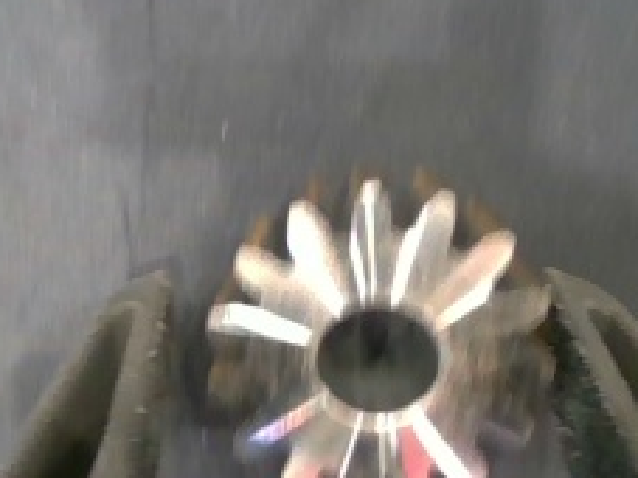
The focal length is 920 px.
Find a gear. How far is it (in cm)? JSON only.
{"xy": [403, 366], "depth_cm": 11.2}
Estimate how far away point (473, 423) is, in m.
0.11
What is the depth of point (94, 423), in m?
0.09
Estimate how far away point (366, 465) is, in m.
0.11
